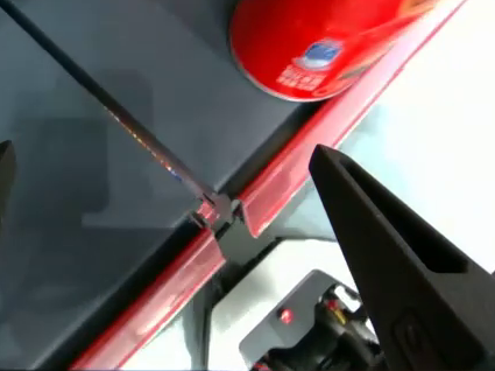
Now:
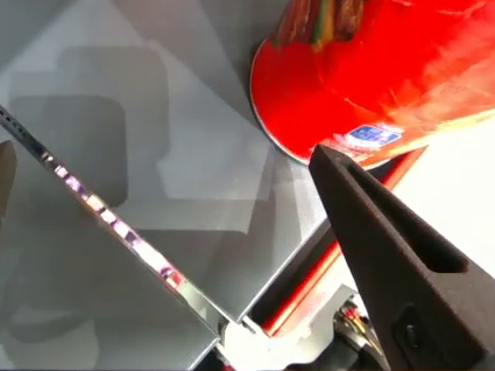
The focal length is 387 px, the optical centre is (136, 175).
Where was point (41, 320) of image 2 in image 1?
[53, 198]
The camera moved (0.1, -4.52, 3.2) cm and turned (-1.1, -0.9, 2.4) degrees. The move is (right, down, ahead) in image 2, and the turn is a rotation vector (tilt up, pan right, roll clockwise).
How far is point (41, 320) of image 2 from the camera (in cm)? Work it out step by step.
Match in image 1: (53, 198)
Lens distortion: small
Corrected for the turn = (53, 198) rotated by (1.1, 0.9, -2.4) degrees = (60, 194)
Shift in y = 194 - 320 = -126 px
Pixels from centre = 194 - 175 = 19 px
Depth = (focal length * move down - pixels from centre * move ahead) / shift = (387 * (-4.52) - 19 * 3.2) / (-126) = (-1749.24 - 60.8) / (-126) = -1810.04 / (-126) = 14.4 cm
